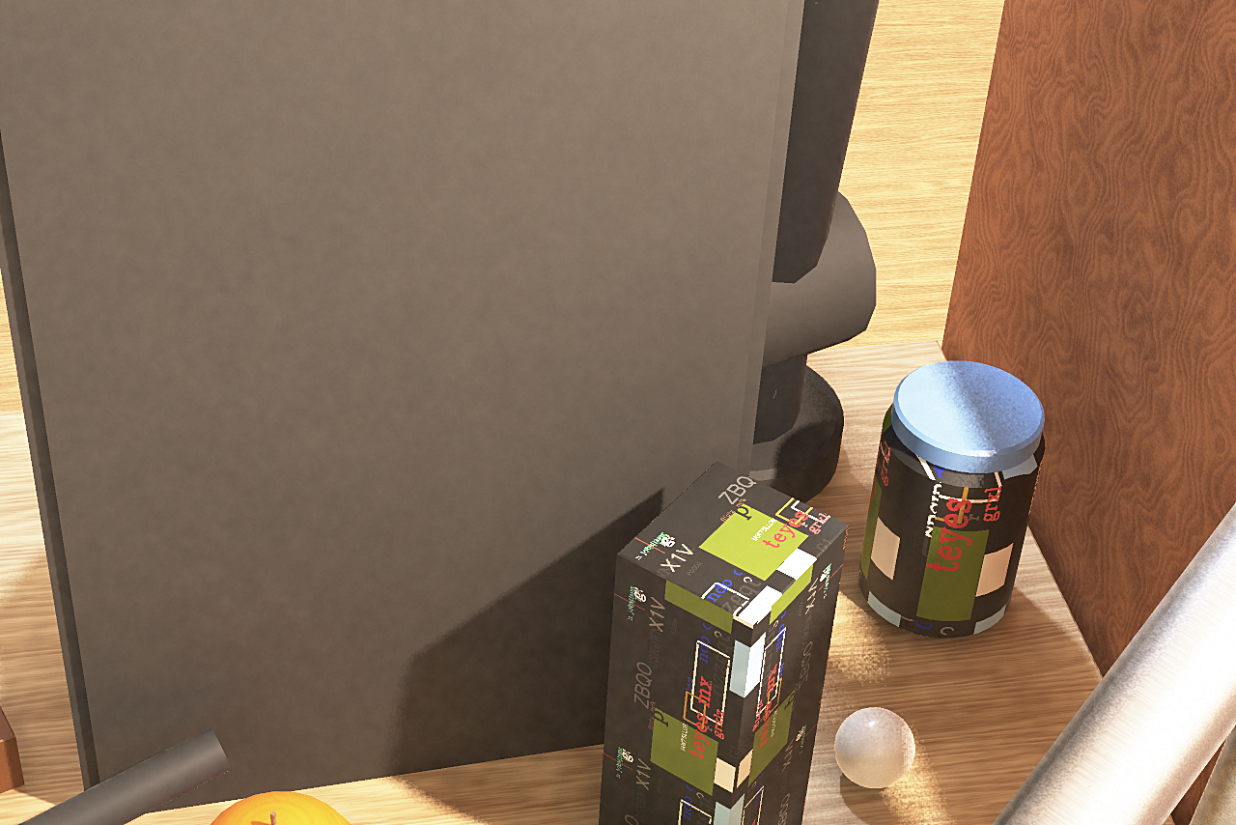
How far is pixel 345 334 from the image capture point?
889mm

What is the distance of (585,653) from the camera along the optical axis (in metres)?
1.045

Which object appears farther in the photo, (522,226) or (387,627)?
(387,627)

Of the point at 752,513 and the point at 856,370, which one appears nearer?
the point at 752,513

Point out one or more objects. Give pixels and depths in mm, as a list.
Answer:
- jar [951, 498]: 1091 mm

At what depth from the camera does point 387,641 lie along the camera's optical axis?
1.007 meters

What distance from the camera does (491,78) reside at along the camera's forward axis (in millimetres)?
829

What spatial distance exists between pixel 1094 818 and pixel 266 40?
1.325ft

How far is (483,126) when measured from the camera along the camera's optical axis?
0.841m

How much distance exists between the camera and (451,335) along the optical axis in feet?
2.961

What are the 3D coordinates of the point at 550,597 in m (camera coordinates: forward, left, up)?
(1.015, 0.032, -0.087)

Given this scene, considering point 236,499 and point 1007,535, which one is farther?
point 1007,535

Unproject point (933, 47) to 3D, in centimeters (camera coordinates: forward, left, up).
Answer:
(322.0, -47.1, 54.4)

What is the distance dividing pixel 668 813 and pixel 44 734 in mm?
325

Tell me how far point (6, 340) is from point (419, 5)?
6.169ft

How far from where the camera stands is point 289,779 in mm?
1050

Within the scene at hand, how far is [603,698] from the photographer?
3.505ft

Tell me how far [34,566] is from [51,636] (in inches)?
2.19
